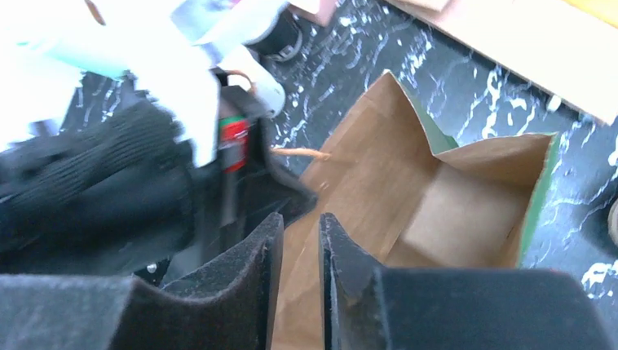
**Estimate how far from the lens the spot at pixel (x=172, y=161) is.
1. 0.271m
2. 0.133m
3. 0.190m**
2

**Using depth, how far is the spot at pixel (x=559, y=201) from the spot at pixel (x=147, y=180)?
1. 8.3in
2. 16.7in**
2

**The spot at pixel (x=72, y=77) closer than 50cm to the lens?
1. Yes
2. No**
2

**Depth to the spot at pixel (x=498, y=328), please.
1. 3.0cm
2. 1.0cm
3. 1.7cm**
1

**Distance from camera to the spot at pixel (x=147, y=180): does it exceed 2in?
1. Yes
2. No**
1

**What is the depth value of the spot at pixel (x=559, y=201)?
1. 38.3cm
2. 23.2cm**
1

